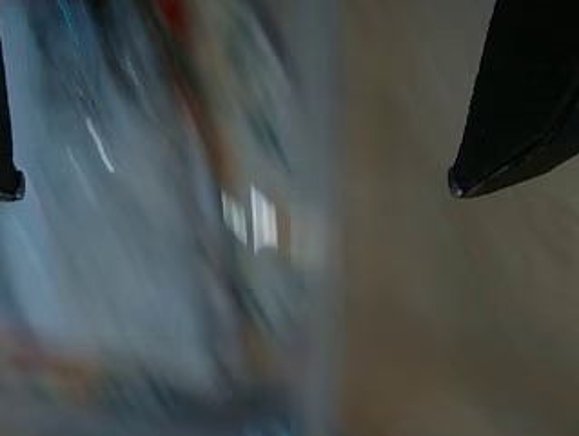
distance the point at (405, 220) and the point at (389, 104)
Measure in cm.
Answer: 3.7
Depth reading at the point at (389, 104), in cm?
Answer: 20.2
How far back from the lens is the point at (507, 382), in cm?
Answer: 23.8
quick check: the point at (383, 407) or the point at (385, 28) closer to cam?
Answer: point at (385, 28)
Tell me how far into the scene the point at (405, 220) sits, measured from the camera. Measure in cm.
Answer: 22.1
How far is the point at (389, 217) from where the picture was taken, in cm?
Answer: 22.0
